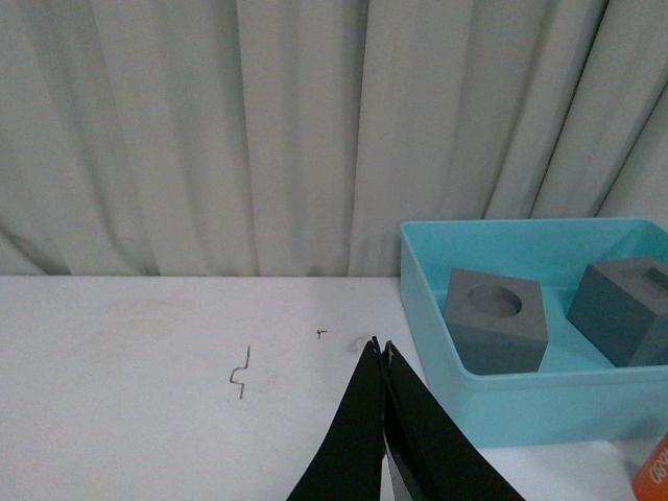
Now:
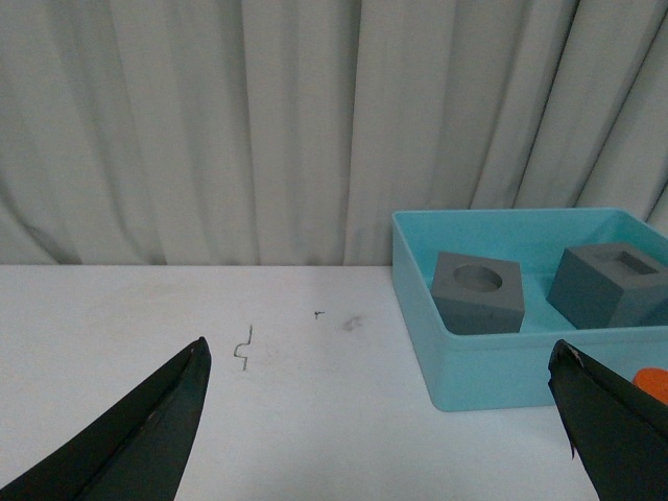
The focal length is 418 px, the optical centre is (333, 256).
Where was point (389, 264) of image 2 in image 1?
[397, 276]
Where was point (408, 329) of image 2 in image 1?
[418, 351]
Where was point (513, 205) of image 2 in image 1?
[530, 212]
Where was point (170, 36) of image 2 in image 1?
[157, 32]
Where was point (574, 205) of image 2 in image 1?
[597, 212]
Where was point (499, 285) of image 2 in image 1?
[518, 309]
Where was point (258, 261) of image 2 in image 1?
[257, 272]
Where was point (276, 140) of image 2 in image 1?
[275, 146]
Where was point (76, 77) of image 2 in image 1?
[55, 78]
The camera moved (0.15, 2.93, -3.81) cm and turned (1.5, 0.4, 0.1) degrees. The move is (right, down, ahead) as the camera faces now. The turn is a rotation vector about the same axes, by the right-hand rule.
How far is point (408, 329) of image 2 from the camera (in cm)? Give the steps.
Match in image 1: (418, 351)
Lens distortion: small
Without the rotation = (418, 351) rotated by (-1.5, -0.4, -0.1) degrees = (416, 362)
Shift in y = 362 - 329 = 33 px
Pixels from centre = 362 - 256 = 106 px
Depth = (focal length * move down - pixels from centre * move ahead) / shift = (418 * 2.93 - 106 * (-3.81)) / 33 = (1224.74 - (-403.86)) / 33 = 1628.6 / 33 = 49.4 cm
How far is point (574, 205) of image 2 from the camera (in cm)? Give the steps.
Match in image 1: (597, 212)
Lens distortion: small
Without the rotation = (597, 212) rotated by (-1.5, -0.4, -0.1) degrees = (592, 223)
Shift in x = 592 - 574 = 18 px
Pixels from centre = 592 - 333 = 259 px
Depth = (focal length * move right - pixels from centre * move ahead) / shift = (418 * 0.15 - 259 * (-3.81)) / 18 = (62.7 - (-986.79)) / 18 = 1049.49 / 18 = 58.3 cm
